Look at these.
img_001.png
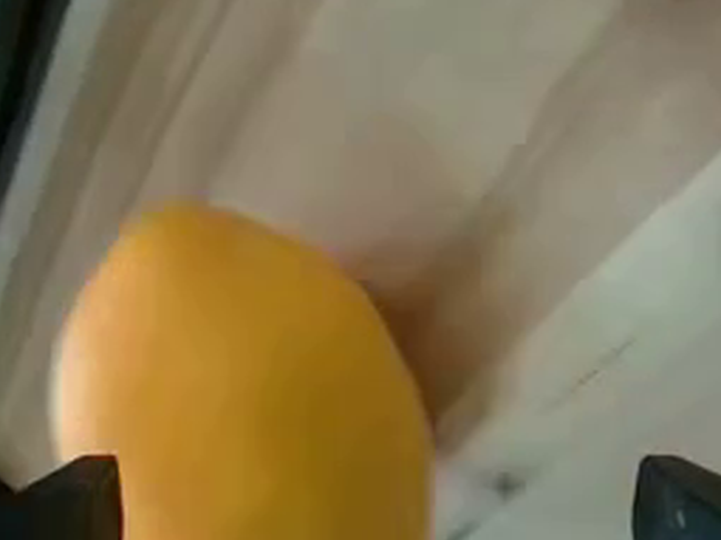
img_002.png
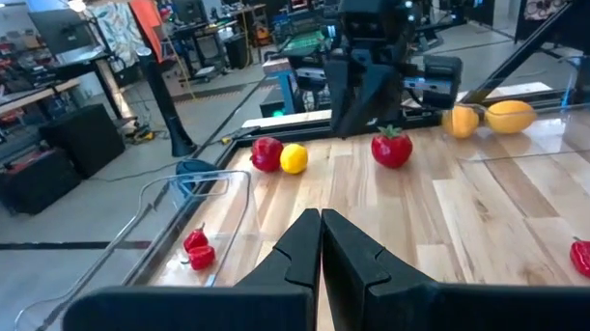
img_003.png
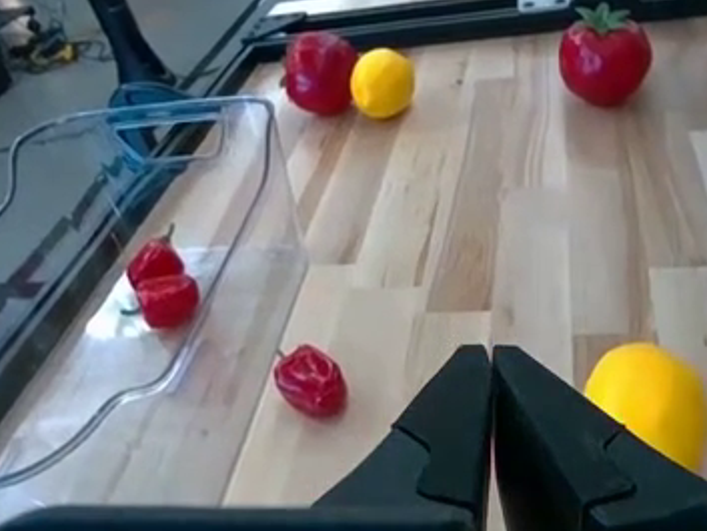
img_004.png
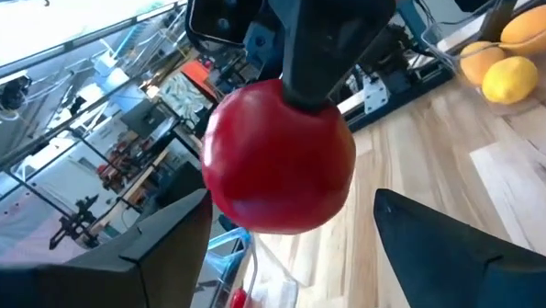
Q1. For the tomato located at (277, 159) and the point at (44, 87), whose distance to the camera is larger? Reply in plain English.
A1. Looks like the point at (44, 87).

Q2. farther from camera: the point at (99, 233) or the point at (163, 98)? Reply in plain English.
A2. Probably the point at (163, 98).

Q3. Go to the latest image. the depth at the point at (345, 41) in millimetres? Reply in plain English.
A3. 129 millimeters from the camera.

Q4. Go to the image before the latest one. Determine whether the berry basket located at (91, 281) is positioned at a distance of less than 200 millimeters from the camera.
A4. no

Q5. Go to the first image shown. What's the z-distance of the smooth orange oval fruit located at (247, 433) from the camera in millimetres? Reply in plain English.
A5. Around 127 millimeters.

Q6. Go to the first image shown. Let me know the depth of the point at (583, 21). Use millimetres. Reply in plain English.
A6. The point at (583, 21) sits about 116 millimeters away.

